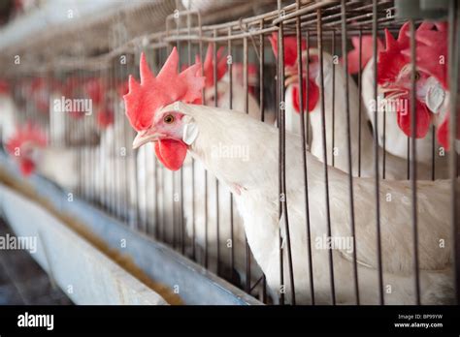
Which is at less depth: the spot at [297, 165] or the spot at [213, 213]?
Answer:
The spot at [297, 165].
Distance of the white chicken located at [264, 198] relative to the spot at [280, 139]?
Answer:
About 0.056 meters.
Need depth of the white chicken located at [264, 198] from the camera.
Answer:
About 0.721 meters.
